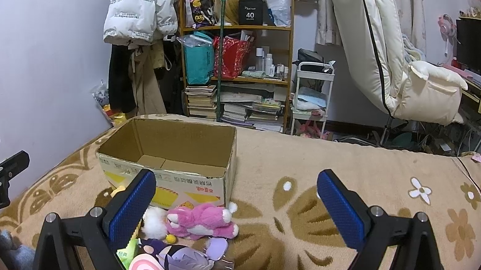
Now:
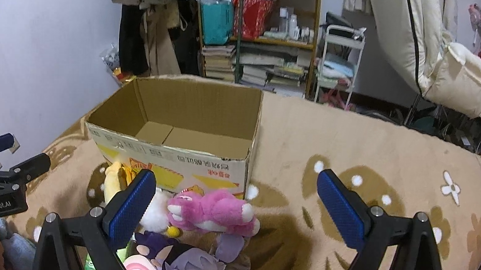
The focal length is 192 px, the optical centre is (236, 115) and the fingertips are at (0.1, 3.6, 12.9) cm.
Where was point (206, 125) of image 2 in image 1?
[192, 156]
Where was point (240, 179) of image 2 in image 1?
[221, 193]
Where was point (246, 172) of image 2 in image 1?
[224, 187]
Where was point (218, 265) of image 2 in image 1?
[208, 260]
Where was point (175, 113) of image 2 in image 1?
[166, 147]
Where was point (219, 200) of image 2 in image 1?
[206, 208]
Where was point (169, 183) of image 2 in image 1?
[167, 202]
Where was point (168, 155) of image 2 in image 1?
[167, 177]
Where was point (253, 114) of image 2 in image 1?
[228, 146]
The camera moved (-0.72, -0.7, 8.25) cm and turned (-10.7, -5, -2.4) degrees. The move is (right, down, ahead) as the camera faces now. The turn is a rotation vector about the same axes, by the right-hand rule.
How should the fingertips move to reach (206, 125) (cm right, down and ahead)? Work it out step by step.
Match in image 1: (192, 156)
Lens distortion: small
Corrected for the turn = (192, 156) rotated by (10.7, 5, 2.4) degrees = (209, 118)
Parallax in y = 118 - 125 = -7 px, too small to triangulate
Depth by eye ≈ 35.8 cm
Right of the camera = (x - centre x) · depth / focal length = (206 - 236) · 35.8 / 192 = -5.6 cm
Down from the camera = (y - centre y) · depth / focal length = (125 - 115) · 35.8 / 192 = 1.9 cm
From the fingertips = (right, down, depth) - fingertips = (-5.6, 1.9, 35.8) - (0.1, 3.6, 12.9) = (-5.7, -1.7, 22.9) cm
Would closing now pinch that exact spot? no
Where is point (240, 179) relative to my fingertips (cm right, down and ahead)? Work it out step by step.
Match in image 1: (221, 193)
Lens distortion: too large to triangulate
Depth by eye ≈ 20.0 cm
Right of the camera ≈ 0.4 cm
Down from the camera ≈ 6.9 cm
From the fingertips = (right, down, depth) - fingertips = (0.4, 6.9, 20.0) - (0.1, 3.6, 12.9) = (0.3, 3.3, 7.1) cm
Would closing now pinch that exact spot? no
